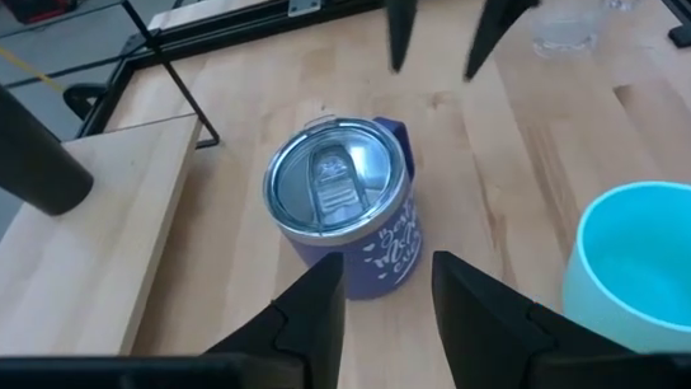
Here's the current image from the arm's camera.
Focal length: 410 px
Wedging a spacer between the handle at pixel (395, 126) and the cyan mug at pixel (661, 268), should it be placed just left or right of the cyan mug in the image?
Left
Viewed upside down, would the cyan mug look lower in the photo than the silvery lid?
No
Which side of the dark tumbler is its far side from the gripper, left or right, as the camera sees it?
Left
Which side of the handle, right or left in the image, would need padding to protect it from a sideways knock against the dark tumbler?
Left
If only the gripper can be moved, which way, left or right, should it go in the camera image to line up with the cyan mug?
Right
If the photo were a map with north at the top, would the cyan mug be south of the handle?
Yes
